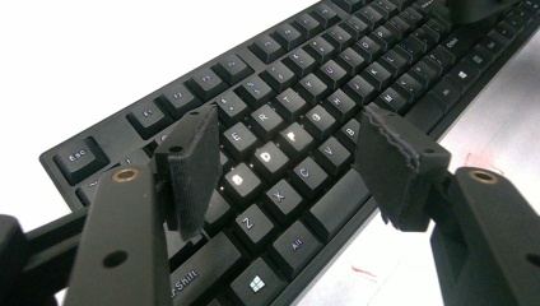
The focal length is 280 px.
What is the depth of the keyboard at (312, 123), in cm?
16.9
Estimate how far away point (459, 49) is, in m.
0.198
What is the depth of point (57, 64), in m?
0.176
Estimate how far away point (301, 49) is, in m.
0.177
